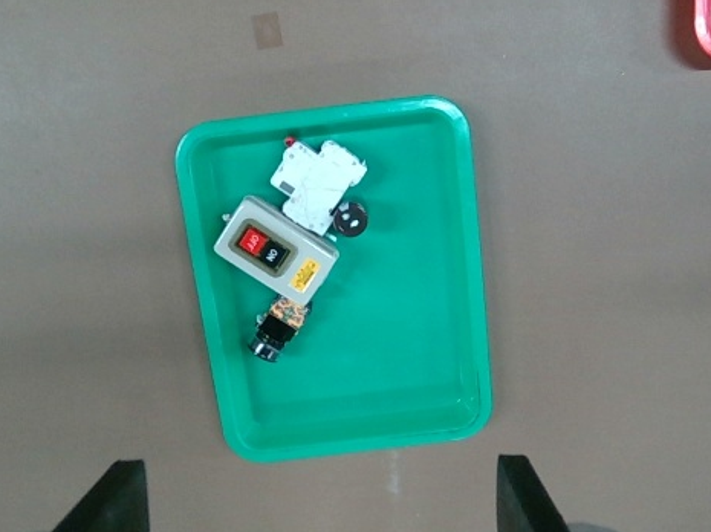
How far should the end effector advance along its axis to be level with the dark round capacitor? around 35.6 cm
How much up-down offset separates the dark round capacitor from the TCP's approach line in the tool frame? up 5.7 cm
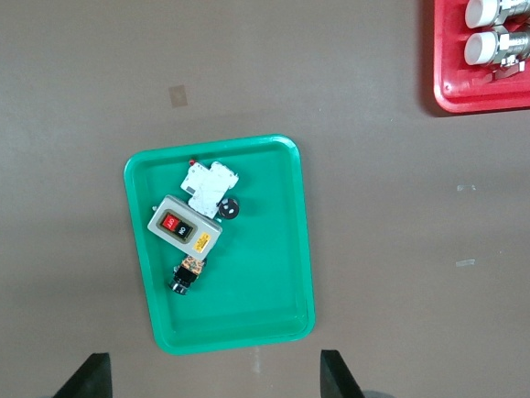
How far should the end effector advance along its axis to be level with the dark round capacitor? around 35.7 cm
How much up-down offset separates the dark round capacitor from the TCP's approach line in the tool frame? up 5.6 cm
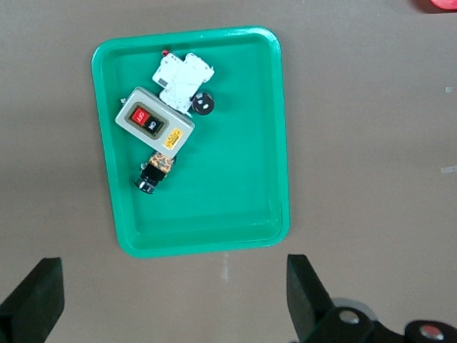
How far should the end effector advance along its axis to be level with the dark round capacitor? around 35.7 cm
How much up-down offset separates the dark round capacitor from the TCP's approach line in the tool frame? up 5.3 cm
